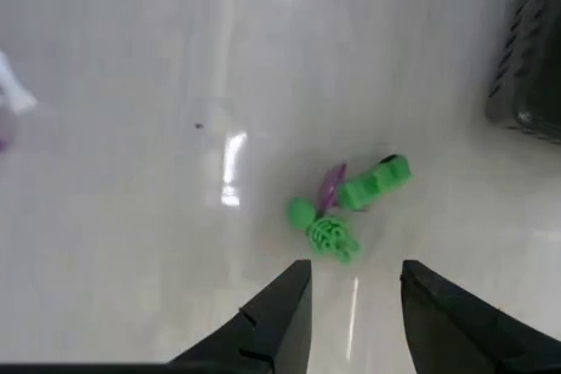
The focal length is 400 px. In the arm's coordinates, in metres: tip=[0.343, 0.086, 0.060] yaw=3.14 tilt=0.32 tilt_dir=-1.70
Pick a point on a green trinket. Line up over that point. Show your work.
Green trinket: at (349, 199)
Going straight down, the gripper lands at: (347, 254)
Gap right in the picture ≈ 0.000 m
Gap up in the picture ≈ 0.023 m
Picture right, in the arm's axes = (cos(yaw), sin(yaw)) = (cos(3.14), sin(3.14)) = (-1.000, 0.002)
Picture up, in the arm's axes = (-sin(yaw), cos(yaw)) = (-0.002, -1.000)
Move = gap right × picture right + gap up × picture up = 0.000 × (-1.000, 0.002) + 0.023 × (-0.002, -1.000) = (0.000, -0.023) m
New position = tip + move = (0.343, 0.086) + (0.000, -0.023) = (0.343, 0.063) m
Distance to move = √(0.000² + (-0.023)²) = 0.023 m
Lined up before moving (within 0.02 m)? 0.023 ≥ 0.02, so no
